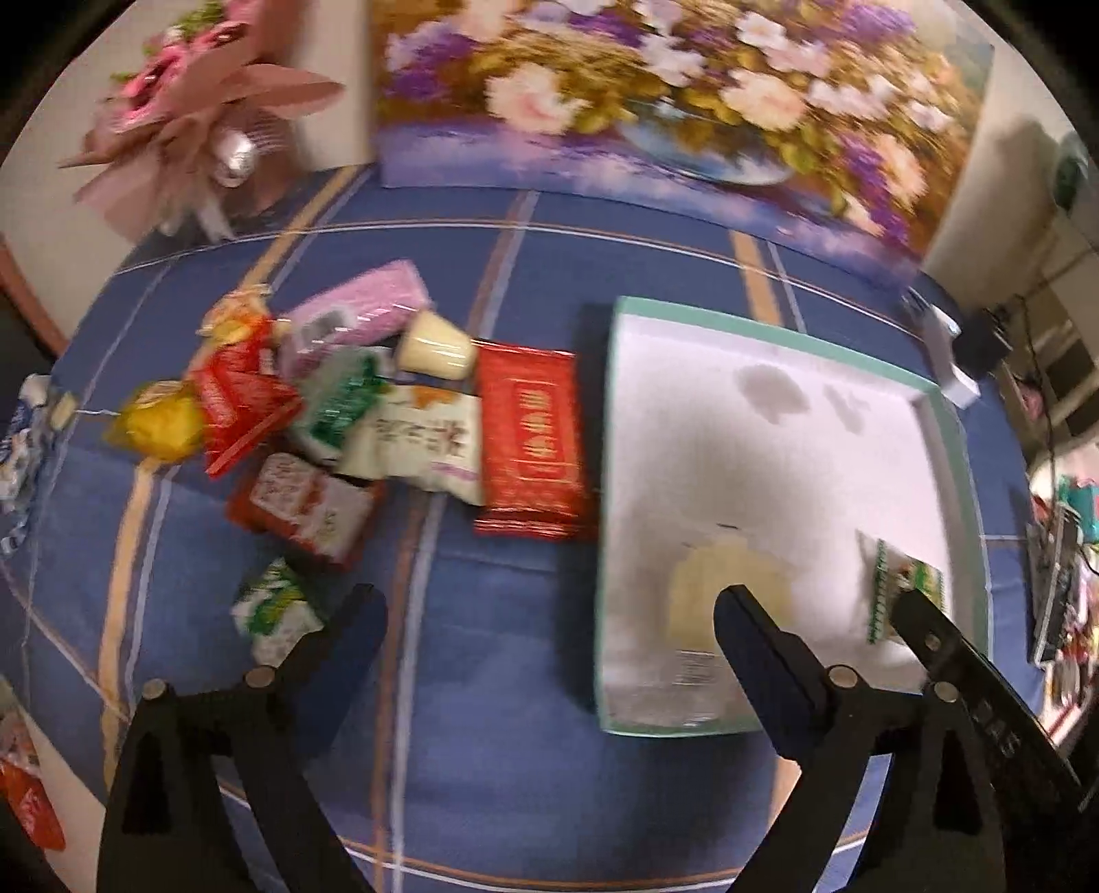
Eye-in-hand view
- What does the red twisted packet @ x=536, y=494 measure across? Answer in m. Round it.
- 0.05 m.
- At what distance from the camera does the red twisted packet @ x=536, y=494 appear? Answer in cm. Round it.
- 20 cm.
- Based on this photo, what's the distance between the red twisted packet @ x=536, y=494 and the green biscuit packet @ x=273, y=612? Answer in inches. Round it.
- 6 in.
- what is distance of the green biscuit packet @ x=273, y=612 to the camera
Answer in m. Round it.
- 0.16 m.
